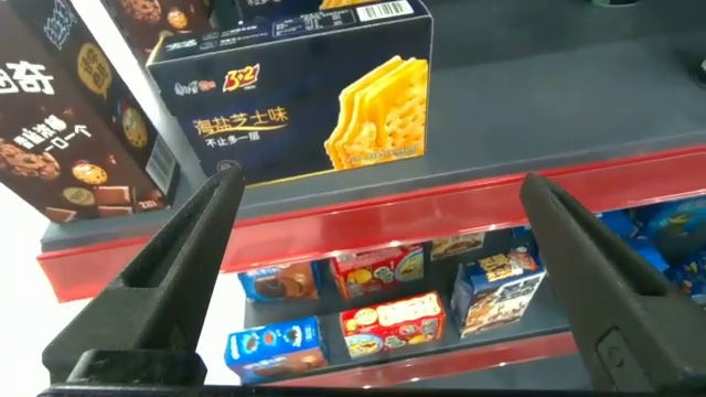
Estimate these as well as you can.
Operator: What's the depth of the point at (x=514, y=76) in this frame?
Robot: Roughly 0.310 meters
Operator: How far is the point at (x=514, y=76) from the point at (x=246, y=291)?
Robot: Roughly 0.487 meters
Operator: For this image, determine the depth of the point at (x=267, y=289).
Robot: Roughly 0.582 meters
Operator: What's the camera depth reading for the point at (x=489, y=362)?
Robot: Roughly 0.537 meters
Operator: What depth would a depth sensor at the camera report for the point at (x=325, y=197)?
Robot: Roughly 0.245 meters
Operator: I want to know how far the point at (x=246, y=291) is from the camera.
Robot: Roughly 0.585 meters
